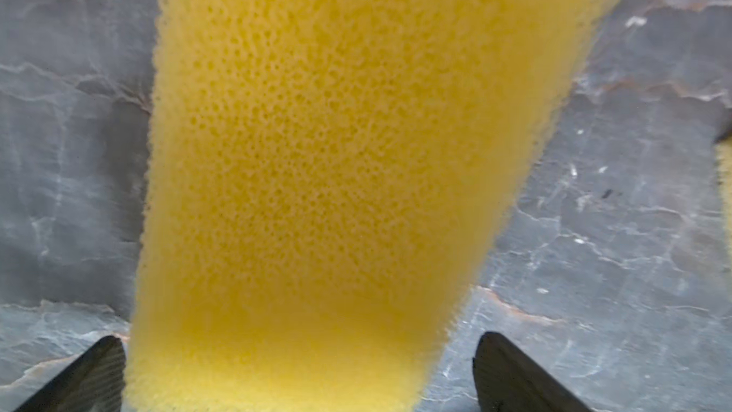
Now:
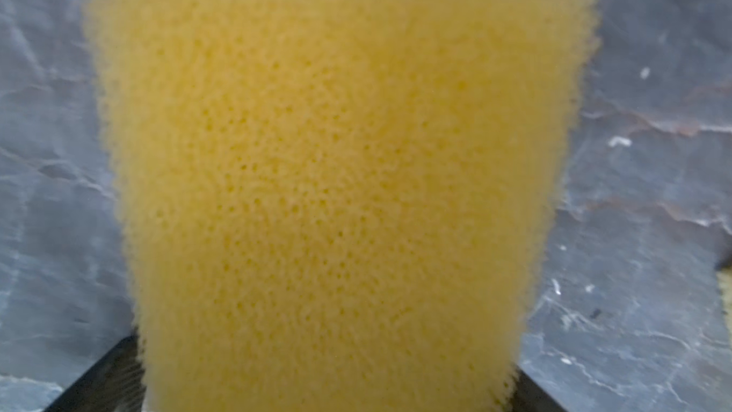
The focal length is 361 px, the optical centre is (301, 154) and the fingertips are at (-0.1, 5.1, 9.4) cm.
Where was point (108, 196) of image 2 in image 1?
[147, 110]
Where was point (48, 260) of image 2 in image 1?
[91, 181]
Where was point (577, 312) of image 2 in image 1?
[590, 194]
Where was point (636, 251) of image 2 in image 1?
[645, 130]
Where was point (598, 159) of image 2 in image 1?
[615, 41]
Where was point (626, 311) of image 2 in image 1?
[634, 189]
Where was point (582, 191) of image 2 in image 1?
[599, 74]
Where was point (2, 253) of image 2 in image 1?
[45, 178]
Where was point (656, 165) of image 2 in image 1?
[666, 44]
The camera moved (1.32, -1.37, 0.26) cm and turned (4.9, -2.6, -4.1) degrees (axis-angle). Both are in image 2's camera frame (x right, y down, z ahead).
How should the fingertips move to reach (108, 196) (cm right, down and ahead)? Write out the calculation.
Match in image 1: (147, 110)
Lens distortion: small, but non-square pixels can throw off triangulation
Depth by eye ≈ 8.3 cm
Right of the camera = (x − centre x) × depth / focal length = (108 − 301) × 8.3 / 361 = -4.4 cm
Down from the camera = (y − centre y) × depth / focal length = (196 − 154) × 8.3 / 361 = 1.0 cm
From the fingertips = (right, down, depth) − fingertips = (-4.4, 1.0, 8.3) − (-0.1, 5.1, 9.4) = (-4.3, -4.1, -1.1) cm
Would closing now pinch that exact spot? no
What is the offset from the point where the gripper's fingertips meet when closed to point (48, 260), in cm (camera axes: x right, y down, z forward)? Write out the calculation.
Match in image 1: (91, 181)
Lens distortion: small, but non-square pixels can throw off triangulation
Depth by eye ≈ 8.8 cm
Right of the camera ≈ -6.1 cm
Down from the camera ≈ 2.4 cm
From the fingertips = (right, down, depth) − fingertips = (-6.1, 2.4, 8.8) − (-0.1, 5.1, 9.4) = (-6.0, -2.7, -0.6) cm
Would closing now pinch that exact spot? no
